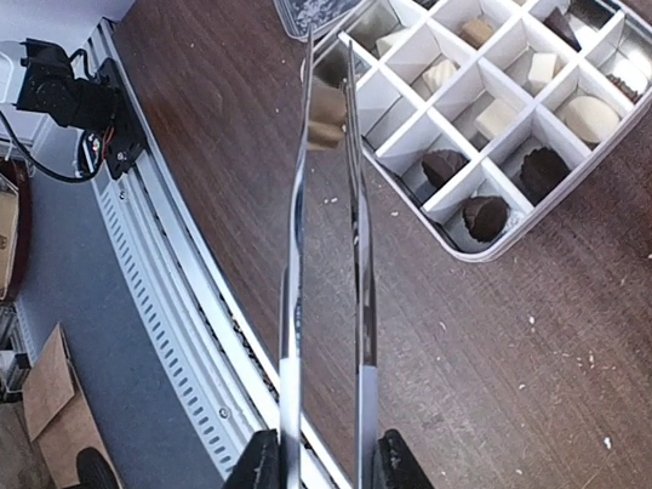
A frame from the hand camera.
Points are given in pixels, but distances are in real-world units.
distance between pixel <384, 269> and pixel <481, 314>: 7.7 cm
distance between pixel <84, 399> and pixel <164, 377>: 20.2 cm
distance between pixel <400, 273> and pixel <133, 346>: 32.0 cm
